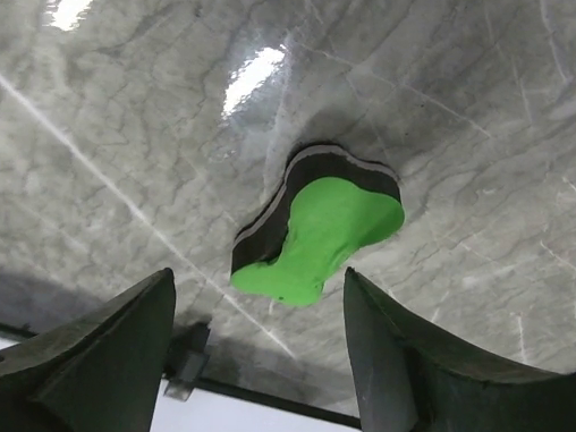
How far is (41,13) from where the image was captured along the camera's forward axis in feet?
0.372

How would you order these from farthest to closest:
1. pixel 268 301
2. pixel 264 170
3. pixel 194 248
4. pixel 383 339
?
1. pixel 268 301
2. pixel 194 248
3. pixel 264 170
4. pixel 383 339

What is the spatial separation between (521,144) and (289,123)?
0.071 meters

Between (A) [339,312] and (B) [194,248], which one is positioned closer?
(B) [194,248]

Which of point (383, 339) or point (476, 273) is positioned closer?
point (383, 339)

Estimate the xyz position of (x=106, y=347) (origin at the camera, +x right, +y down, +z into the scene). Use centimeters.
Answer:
(-3.6, 2.6, 8.7)

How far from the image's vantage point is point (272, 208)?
159mm

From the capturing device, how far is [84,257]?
0.200 m

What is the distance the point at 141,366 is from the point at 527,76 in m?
0.126

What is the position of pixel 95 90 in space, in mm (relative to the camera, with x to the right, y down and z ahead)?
(-57, -37, 131)

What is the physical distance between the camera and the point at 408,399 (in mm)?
79

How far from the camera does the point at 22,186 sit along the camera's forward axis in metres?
0.165

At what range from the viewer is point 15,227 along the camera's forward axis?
0.607 feet

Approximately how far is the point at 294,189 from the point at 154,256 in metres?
0.090

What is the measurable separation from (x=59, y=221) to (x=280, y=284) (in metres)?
0.096

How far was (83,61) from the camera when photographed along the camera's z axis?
12.4cm

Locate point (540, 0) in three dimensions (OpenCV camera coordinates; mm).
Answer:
(58, -50, 106)

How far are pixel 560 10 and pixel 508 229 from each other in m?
0.083

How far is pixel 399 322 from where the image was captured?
10.0cm

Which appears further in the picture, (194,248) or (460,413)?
(194,248)

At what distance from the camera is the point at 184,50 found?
120 mm

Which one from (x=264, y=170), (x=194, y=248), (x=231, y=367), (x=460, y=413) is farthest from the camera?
(x=231, y=367)

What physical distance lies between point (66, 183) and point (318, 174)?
9.7cm
